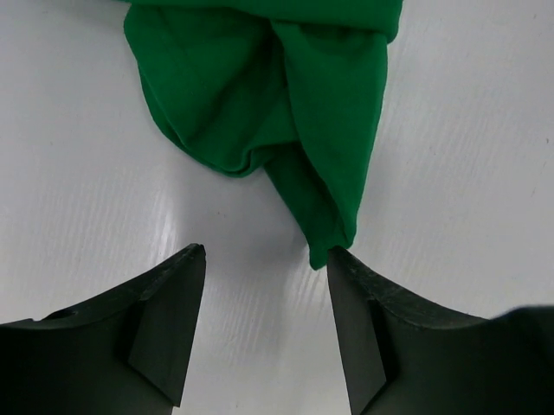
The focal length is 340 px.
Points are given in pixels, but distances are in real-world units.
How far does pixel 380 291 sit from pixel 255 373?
0.131 m

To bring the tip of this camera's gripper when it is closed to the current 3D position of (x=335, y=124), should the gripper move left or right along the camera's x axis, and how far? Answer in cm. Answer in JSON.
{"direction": "right", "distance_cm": 2.7}

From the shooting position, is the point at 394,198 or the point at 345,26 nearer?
the point at 345,26

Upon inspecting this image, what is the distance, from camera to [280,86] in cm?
14.8

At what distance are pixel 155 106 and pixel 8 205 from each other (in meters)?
0.088

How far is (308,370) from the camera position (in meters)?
0.196

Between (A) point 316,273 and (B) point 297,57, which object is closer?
(B) point 297,57

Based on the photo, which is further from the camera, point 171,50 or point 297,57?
point 171,50

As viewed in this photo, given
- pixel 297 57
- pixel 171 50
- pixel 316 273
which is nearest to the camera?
pixel 297 57

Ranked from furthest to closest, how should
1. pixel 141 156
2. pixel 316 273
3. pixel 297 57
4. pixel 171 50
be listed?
pixel 316 273 > pixel 141 156 > pixel 171 50 > pixel 297 57

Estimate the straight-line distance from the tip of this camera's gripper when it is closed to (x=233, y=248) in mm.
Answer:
35

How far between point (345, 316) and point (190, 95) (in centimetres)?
10.6

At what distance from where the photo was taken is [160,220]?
0.172 metres

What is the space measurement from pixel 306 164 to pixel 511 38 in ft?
0.422

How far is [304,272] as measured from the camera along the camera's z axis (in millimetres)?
186

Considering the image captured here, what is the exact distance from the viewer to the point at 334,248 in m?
0.137

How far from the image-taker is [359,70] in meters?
0.127

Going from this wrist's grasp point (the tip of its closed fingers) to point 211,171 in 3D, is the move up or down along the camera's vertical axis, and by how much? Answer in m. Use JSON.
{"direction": "up", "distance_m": 0.037}

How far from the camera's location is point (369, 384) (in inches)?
3.11

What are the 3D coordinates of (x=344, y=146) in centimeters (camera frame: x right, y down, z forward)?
(2.5, -2.5, 13.0)

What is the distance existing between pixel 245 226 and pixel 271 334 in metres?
0.064

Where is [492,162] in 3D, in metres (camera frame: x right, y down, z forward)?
(0.119, -0.028, 0.187)

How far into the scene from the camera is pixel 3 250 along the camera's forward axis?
0.543 ft

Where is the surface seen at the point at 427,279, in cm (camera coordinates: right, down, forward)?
(8.5, 3.9, 19.5)

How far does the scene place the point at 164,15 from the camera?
0.471 feet

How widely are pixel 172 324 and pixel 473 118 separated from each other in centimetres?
18.0

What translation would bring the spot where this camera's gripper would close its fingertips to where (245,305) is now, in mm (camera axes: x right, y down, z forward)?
(-13, 35, 36)
